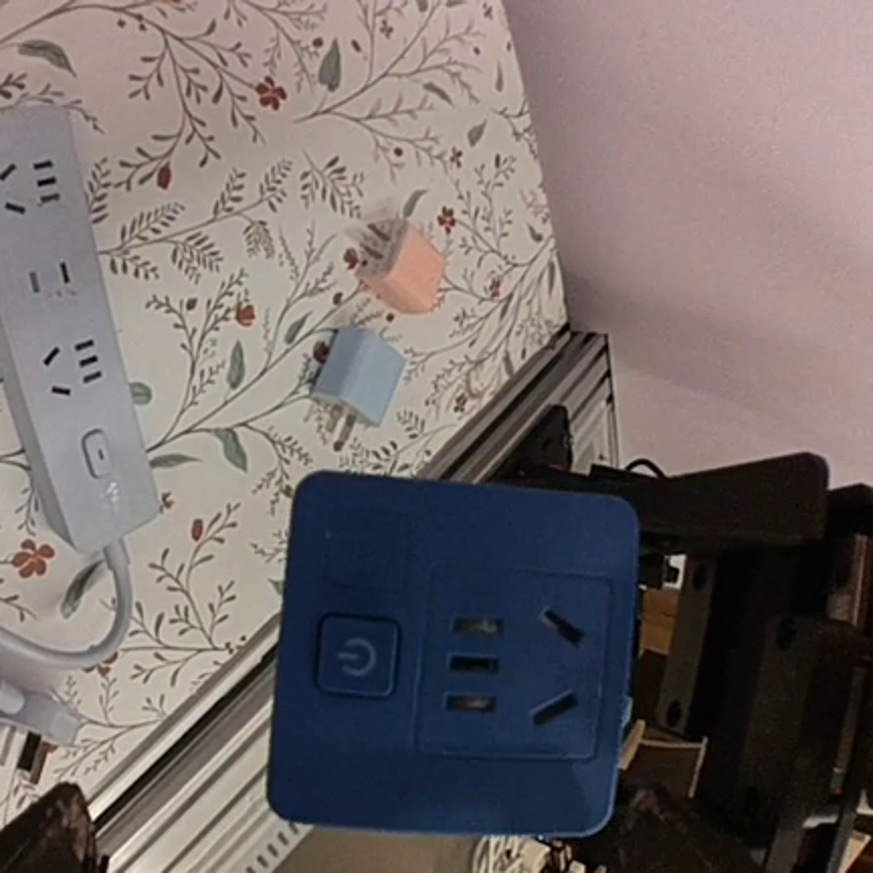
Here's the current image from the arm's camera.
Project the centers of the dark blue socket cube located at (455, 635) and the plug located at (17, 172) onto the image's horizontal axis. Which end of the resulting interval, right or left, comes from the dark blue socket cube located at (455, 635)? Right
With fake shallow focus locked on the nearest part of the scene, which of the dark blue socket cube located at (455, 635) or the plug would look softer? The plug
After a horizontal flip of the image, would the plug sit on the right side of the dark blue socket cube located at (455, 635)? Yes
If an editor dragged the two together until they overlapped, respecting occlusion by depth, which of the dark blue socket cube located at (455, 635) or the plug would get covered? The plug
